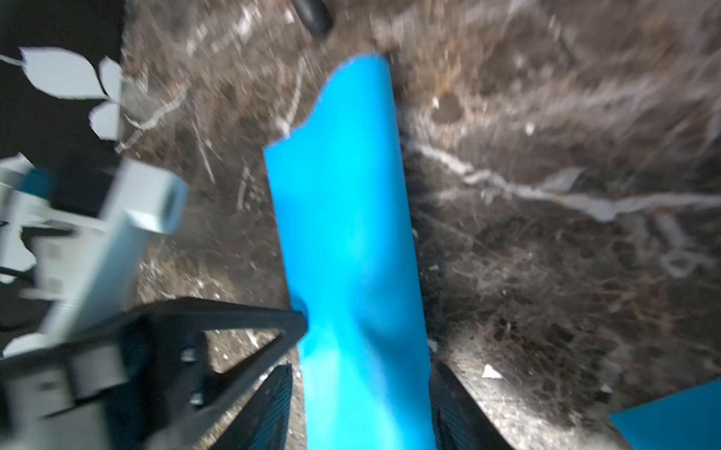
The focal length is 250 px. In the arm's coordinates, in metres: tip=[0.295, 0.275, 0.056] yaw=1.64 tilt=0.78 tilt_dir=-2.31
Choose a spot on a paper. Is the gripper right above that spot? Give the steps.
Paper: at (351, 234)
Where the gripper would land: (397, 346)
Error right in the image ≈ -0.024 m
Error up in the image ≈ 0.051 m
Image right, in the arm's axes = (cos(yaw), sin(yaw)) = (cos(1.64), sin(1.64)) = (-0.069, 0.998)
Image up, in the arm's axes = (-sin(yaw), cos(yaw)) = (-0.998, -0.069)
Move = error right × image right + error up × image up = -0.024 × (-0.069, 0.998) + 0.051 × (-0.998, -0.069) = (-0.049, -0.027) m
Goal = tip + move = (0.295, 0.275) + (-0.049, -0.027) = (0.246, 0.248) m
Distance to move = √((-0.049)² + (-0.027)²) = 0.056 m
Lined up (within 0.02 m)? 0.056 ≥ 0.02, so no
